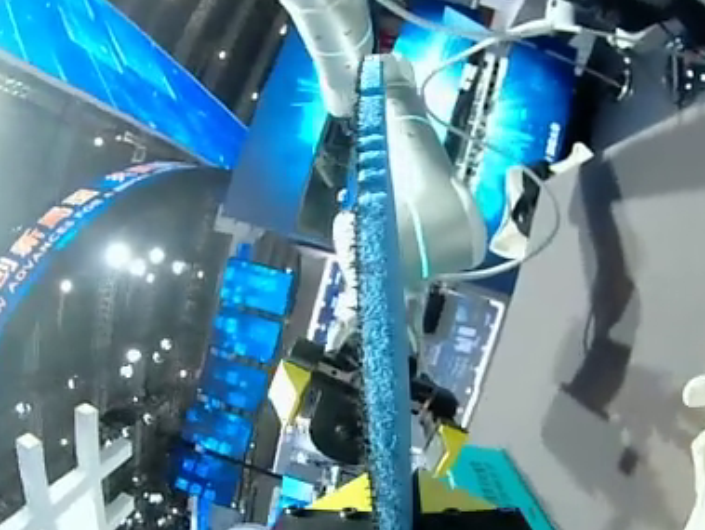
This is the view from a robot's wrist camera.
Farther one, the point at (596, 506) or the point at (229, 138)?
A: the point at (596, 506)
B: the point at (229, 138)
B

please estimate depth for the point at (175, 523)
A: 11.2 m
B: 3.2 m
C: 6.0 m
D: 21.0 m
C

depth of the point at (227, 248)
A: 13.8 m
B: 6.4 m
B

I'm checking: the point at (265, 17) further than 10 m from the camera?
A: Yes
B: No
B

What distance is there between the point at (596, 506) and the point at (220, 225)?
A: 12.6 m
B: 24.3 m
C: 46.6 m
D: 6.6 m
D

